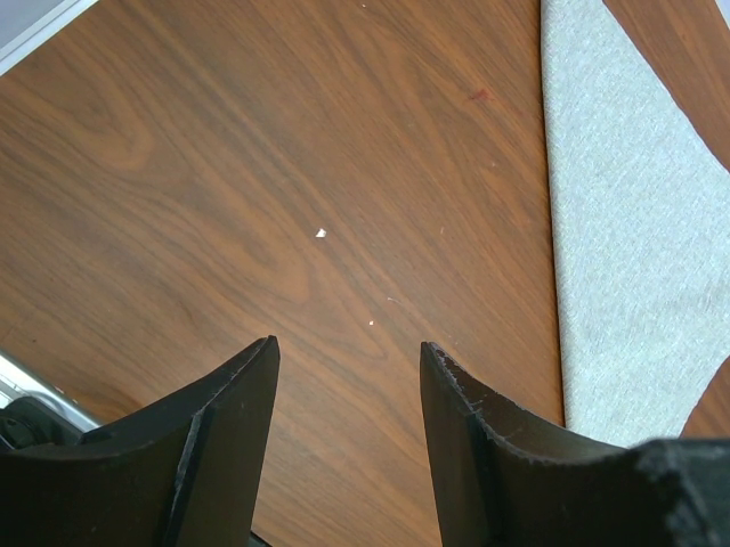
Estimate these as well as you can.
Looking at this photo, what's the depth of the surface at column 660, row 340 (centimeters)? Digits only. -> 48.8
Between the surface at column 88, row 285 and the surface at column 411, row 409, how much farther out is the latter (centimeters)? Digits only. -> 8.7
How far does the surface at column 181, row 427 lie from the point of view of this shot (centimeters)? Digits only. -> 7.7
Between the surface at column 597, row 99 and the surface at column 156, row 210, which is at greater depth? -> surface at column 597, row 99
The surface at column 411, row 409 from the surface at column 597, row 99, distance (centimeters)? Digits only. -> 35.1
